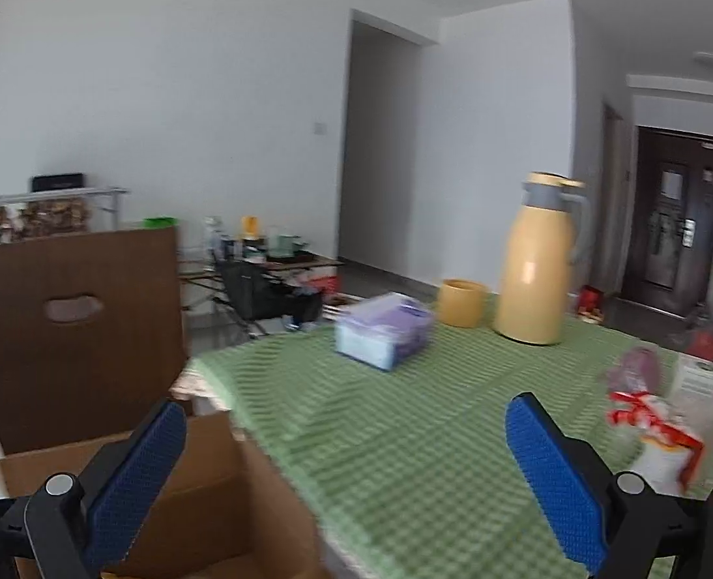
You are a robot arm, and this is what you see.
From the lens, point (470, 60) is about 305.6 cm away.
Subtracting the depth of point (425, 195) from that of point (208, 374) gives -319.5 cm.
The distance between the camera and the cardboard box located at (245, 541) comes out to 47.3 cm.
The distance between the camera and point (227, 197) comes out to 246.3 cm.
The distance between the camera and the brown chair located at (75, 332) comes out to 51.0 cm.
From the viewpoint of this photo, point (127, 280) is 56.8 cm away.
